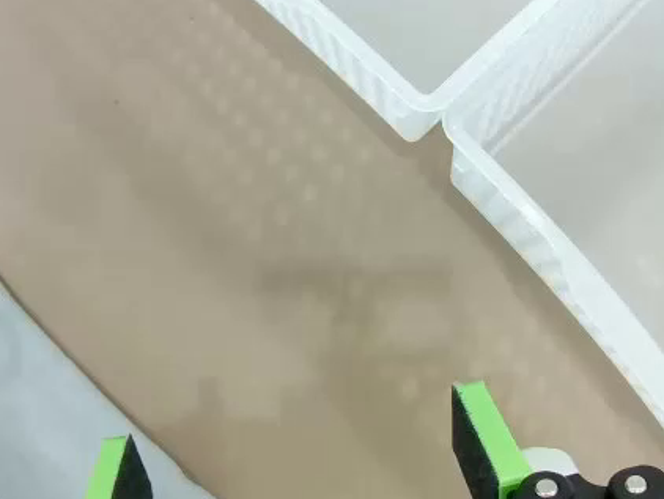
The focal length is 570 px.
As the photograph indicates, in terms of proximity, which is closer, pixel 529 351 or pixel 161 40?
pixel 529 351

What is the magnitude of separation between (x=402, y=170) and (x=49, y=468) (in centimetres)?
20.1

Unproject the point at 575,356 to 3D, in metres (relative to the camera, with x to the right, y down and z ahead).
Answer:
(0.110, 0.047, 0.238)

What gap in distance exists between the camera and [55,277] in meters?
0.254

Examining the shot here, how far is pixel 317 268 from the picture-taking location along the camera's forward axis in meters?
0.249

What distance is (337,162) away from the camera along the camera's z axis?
0.833 feet

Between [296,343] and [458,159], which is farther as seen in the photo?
[296,343]

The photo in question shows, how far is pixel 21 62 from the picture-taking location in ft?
0.885

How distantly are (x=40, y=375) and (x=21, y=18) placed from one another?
0.658 ft

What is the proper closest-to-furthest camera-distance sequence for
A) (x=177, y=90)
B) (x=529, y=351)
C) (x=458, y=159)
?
1. (x=458, y=159)
2. (x=529, y=351)
3. (x=177, y=90)

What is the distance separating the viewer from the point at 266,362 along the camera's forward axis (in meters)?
0.245

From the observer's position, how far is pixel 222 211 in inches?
10.00

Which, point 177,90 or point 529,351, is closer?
point 529,351

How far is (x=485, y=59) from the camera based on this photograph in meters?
0.178

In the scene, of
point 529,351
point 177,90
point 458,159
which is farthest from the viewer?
point 177,90

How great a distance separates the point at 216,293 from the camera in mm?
249

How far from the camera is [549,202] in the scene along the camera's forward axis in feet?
0.797

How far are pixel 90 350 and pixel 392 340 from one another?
140 millimetres

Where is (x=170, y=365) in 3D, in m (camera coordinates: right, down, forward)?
(-0.072, 0.053, 0.247)

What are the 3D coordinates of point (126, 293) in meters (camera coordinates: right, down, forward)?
(-0.095, 0.020, 0.252)

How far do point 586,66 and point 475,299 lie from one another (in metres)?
0.126

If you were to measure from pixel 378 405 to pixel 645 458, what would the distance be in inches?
5.24

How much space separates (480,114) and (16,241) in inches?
8.88
